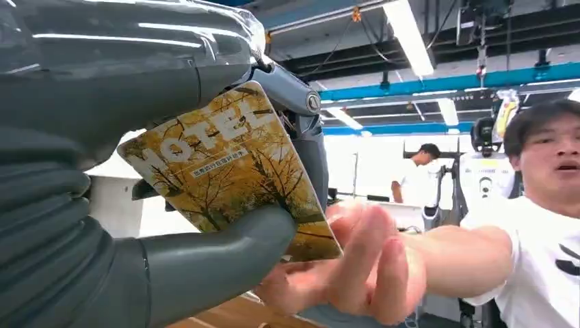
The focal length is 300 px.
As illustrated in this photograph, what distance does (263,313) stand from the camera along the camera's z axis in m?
0.249

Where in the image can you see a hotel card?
(229, 171)

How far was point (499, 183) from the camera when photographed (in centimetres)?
175.1

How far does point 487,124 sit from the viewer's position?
1920 mm
